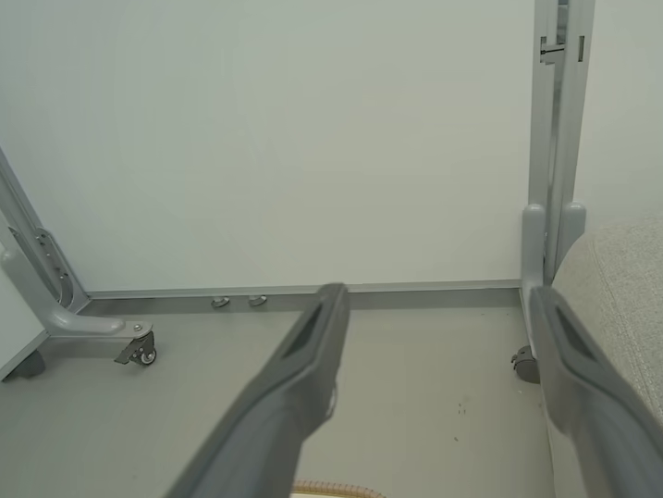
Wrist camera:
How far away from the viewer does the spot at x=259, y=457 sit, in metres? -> ~0.069 m
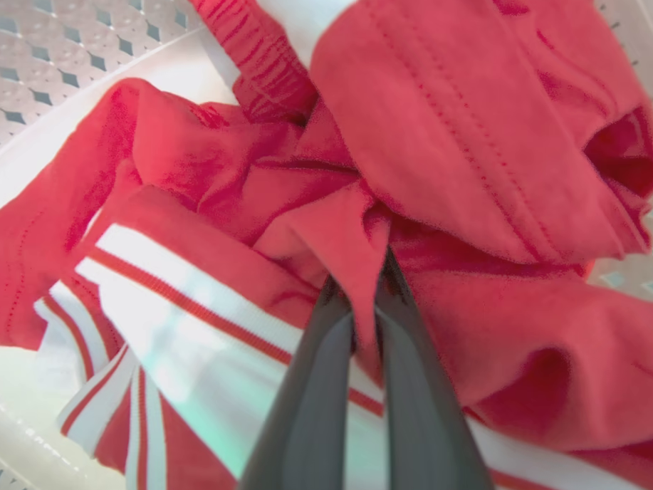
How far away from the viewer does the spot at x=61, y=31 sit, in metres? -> ~0.110 m
